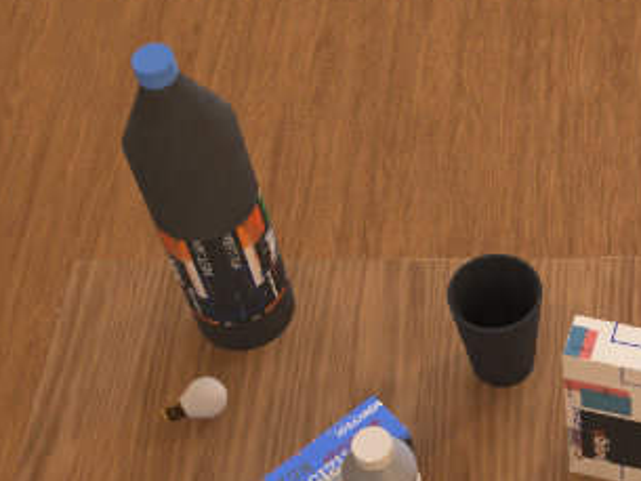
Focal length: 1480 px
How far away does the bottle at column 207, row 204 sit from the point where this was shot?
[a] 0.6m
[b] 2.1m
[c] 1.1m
c

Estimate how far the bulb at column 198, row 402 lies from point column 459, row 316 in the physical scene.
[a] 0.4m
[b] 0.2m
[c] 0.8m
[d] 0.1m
b

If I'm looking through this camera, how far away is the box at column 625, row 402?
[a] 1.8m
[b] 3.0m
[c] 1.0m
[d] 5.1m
c

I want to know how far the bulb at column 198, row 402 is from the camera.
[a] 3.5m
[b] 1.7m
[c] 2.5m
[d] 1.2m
d

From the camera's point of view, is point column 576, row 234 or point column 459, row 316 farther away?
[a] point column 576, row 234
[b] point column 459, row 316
a

